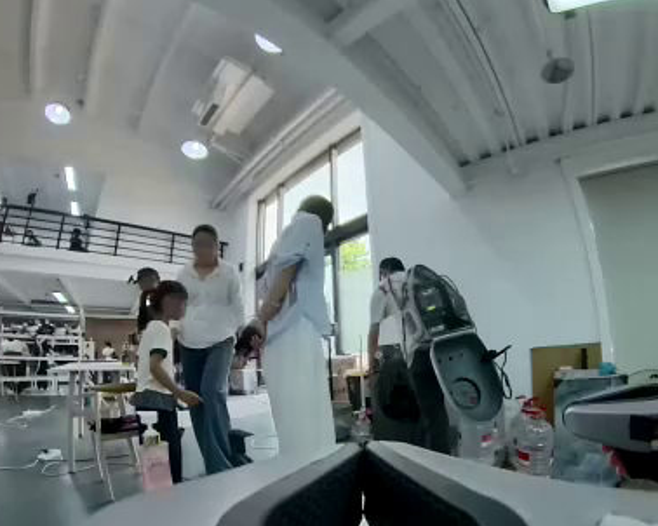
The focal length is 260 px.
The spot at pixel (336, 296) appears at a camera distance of 12.7 ft.
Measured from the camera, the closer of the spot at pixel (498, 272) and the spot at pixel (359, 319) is the spot at pixel (498, 272).
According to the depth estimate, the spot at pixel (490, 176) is 7.5 ft from the camera.
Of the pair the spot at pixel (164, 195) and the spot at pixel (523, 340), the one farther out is the spot at pixel (164, 195).
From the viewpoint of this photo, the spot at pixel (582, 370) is 4.5 ft away.
